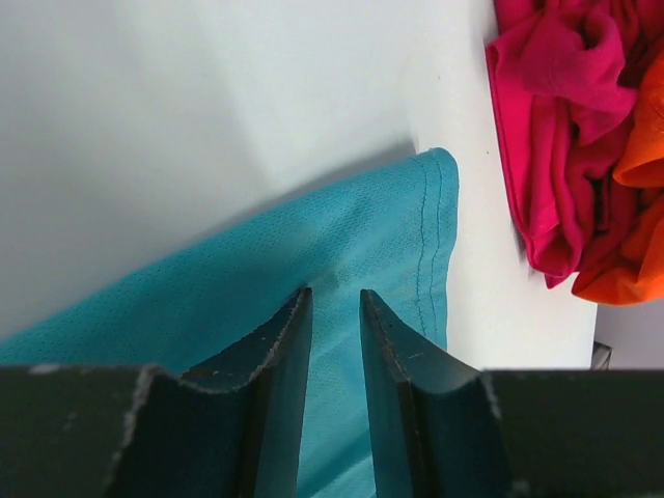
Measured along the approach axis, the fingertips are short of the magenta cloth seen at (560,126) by 4.2 in.
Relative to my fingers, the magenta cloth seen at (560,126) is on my right.
